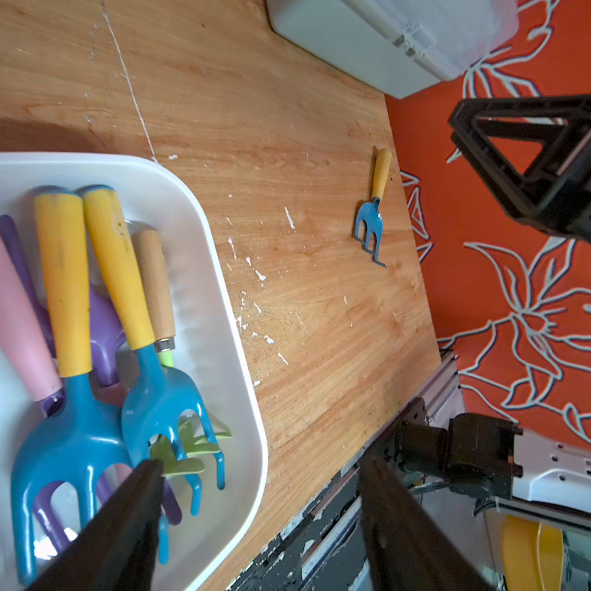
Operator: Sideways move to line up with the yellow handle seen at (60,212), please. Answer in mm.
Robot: left 113
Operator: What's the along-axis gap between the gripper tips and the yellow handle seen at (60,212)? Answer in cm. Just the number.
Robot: 12.5
